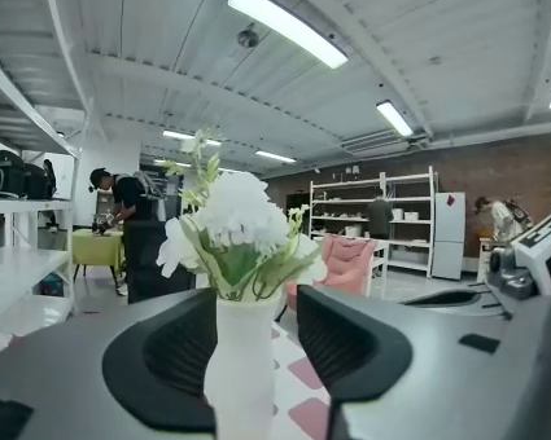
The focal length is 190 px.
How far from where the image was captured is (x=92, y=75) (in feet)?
5.363

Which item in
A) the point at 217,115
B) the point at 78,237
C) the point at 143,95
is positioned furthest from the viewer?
the point at 217,115

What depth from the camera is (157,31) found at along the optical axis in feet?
4.130

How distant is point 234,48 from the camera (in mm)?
1682

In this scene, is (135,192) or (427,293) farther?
(427,293)

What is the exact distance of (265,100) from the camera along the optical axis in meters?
2.845

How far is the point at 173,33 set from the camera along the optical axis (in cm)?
132.9

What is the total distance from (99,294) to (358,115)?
4.817 metres

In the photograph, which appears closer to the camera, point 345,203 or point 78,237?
point 78,237

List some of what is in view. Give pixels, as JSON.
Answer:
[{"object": "vase", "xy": [241, 377]}]

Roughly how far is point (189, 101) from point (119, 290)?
10.084ft

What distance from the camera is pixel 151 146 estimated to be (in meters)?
4.347

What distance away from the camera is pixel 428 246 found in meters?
3.258

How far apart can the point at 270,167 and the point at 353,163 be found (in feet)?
7.588

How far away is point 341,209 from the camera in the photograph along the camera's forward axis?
5.030m

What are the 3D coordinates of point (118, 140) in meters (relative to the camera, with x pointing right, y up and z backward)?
(-3.875, 1.897, -3.694)

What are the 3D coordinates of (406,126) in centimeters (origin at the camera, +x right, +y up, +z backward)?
(216.6, 145.3, -266.9)

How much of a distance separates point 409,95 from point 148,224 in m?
3.471
